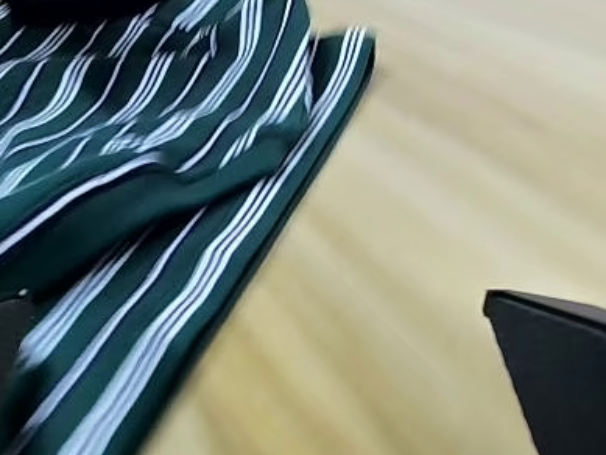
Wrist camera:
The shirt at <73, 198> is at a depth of 0.15m.
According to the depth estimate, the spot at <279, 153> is 0.19m from the camera.
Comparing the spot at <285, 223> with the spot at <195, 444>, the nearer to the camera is the spot at <195, 444>.
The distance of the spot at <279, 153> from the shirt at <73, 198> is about 0.08m.
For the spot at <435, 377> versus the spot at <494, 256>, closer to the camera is the spot at <435, 377>.
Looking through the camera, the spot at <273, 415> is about 0.13m away.
